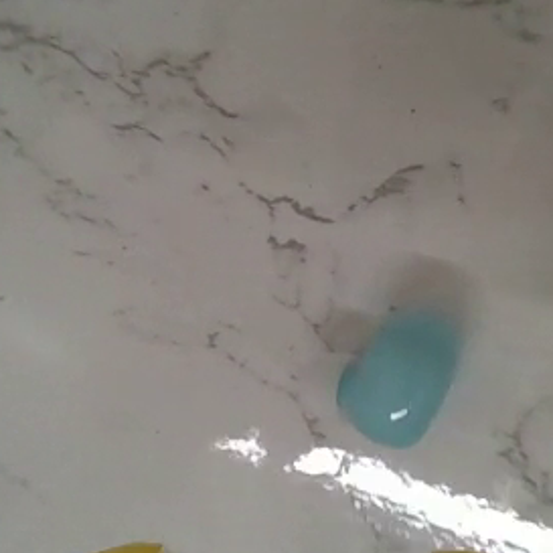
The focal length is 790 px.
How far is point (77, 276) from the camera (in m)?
0.154
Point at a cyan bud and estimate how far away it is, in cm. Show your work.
Location: (398, 377)
Edges: (365, 434), (440, 309)
Size in pixels = √((440 − 365)² + (434 − 309)²) = 146 px
True size ≈ 2.3 cm
Distance from the camera = focal length × true size ÷ size in pixels = 790 × 2.3 ÷ 146 = 12.4 cm
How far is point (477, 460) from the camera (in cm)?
13.0
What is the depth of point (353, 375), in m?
0.125
